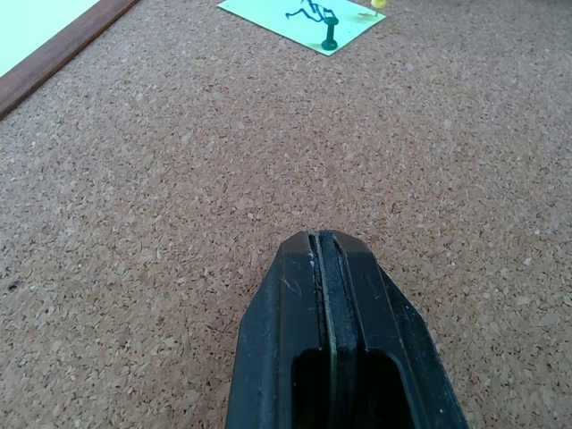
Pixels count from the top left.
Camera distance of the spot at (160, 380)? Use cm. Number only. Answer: 8.8
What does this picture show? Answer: It shows a closed dark gripper in front of a speckled brown cork board, with a light green piece of paper held by pushpins at the top and a brown frame edge in the upper left corner.
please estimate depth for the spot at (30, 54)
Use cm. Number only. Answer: 16.3
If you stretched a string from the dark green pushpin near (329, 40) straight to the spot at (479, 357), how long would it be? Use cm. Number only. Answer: 15.0
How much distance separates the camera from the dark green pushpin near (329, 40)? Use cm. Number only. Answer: 17.1
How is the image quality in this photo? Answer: A bit soft and grainy
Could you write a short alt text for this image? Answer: A dark gripper over a cork surface with a pinned piece of green paper near the top.
